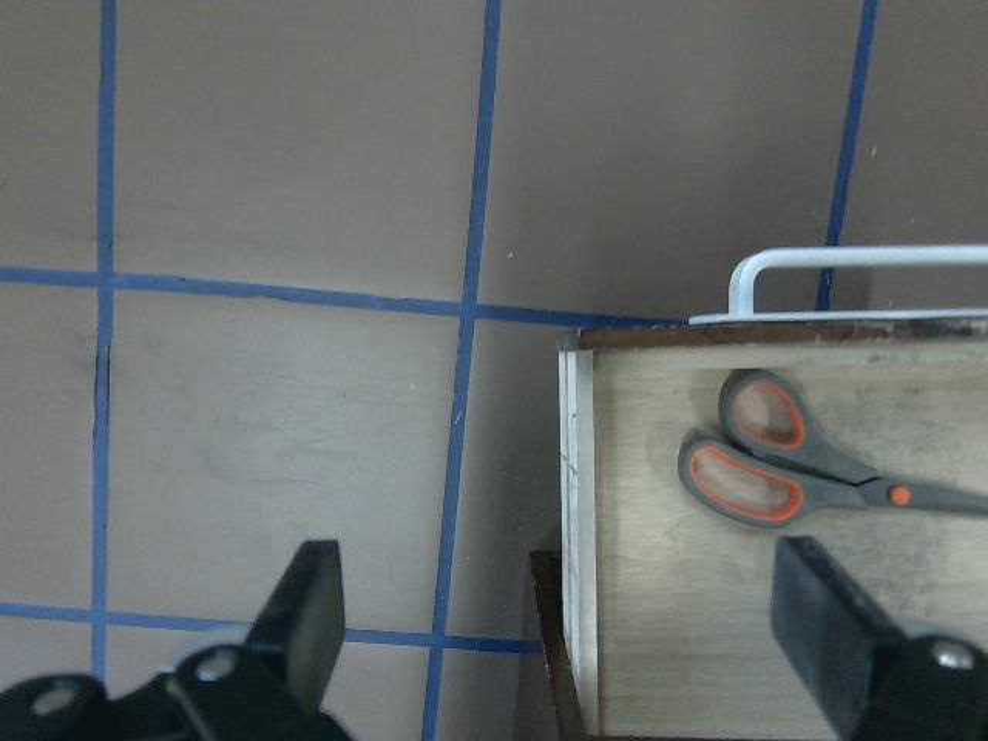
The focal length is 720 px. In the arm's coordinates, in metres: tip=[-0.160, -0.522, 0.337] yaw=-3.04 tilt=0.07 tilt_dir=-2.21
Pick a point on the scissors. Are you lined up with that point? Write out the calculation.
Scissors: at (780, 471)
Going straight down, the gripper lands at: (510, 351)
Offset right in the image ~ 0.135 m
Offset up in the image ~ -0.050 m
Image right, in the arm's axes = (cos(yaw), sin(yaw)) = (cos(-3.04), sin(-3.04)) = (-0.995, -0.101)
Image up, in the arm's axes = (-sin(yaw), cos(yaw)) = (0.101, -0.995)
Move = offset right * image right + offset up * image up = 0.135 * (-0.995, -0.101) + (-0.050) * (0.101, -0.995) = (-0.139, 0.036) m
Target = tip + move = (-0.160, -0.522) + (-0.139, 0.036) = (-0.299, -0.486) m
Distance to move = sqrt((-0.139)**2 + 0.036**2) = 0.144 m
Lined up (within 0.02 m)? 0.144 >= 0.02, so no
